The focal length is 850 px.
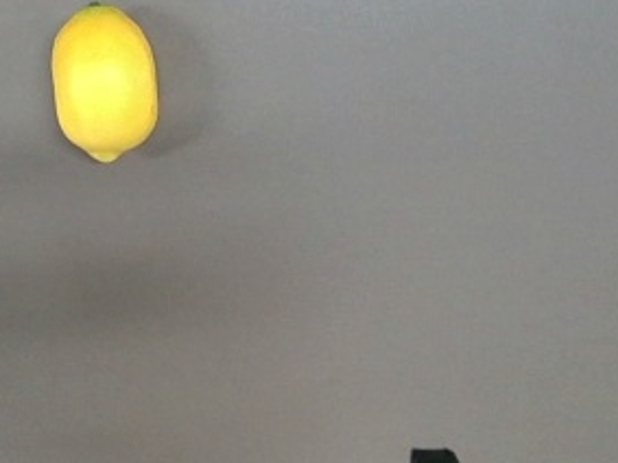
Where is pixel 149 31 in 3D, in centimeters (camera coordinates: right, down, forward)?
(-9.9, -12.4, 50.8)

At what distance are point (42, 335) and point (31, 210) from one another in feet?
0.279

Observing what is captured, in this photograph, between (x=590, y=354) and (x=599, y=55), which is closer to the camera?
(x=599, y=55)

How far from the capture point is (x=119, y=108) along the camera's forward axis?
18.15 inches

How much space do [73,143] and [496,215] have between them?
26.7cm

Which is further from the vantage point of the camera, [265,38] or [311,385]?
[311,385]

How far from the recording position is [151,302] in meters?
0.553

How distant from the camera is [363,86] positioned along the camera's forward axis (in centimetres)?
52.3

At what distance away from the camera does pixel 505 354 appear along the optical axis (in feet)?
1.879

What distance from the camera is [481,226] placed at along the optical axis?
1.804 feet

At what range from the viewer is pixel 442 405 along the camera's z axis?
580 mm

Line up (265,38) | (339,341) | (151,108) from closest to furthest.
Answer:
(151,108)
(265,38)
(339,341)

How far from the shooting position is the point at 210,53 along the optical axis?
20.21 inches

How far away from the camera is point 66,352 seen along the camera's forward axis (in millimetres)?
558

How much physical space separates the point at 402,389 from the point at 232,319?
0.398 feet

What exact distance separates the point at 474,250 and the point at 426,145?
2.95 inches

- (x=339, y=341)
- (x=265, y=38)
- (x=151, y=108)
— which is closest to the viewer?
(x=151, y=108)

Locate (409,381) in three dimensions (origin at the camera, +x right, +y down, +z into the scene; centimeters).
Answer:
(6.4, 9.7, 57.5)

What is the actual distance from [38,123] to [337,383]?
25.8 cm

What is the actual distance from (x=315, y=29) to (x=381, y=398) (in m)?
0.245

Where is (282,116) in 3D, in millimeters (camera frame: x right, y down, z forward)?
(-17, -72, 526)

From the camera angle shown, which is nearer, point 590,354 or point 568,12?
point 568,12

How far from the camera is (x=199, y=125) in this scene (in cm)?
52.5
